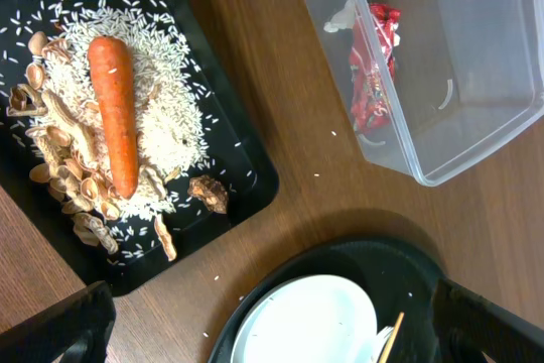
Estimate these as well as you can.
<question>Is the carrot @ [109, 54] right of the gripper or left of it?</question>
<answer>left</answer>
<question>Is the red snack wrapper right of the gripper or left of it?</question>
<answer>right</answer>
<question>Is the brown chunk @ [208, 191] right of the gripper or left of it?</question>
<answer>left</answer>
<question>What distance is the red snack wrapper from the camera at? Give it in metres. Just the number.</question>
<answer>0.31</answer>
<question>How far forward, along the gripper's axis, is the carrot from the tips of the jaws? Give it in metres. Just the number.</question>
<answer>0.20</answer>
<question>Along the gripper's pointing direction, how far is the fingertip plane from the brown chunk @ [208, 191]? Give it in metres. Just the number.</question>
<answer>0.20</answer>
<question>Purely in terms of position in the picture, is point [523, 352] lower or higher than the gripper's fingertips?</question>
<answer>lower</answer>
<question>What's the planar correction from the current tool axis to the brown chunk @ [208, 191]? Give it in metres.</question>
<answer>0.06 left and 0.07 down</answer>
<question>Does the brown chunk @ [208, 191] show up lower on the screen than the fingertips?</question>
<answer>no</answer>
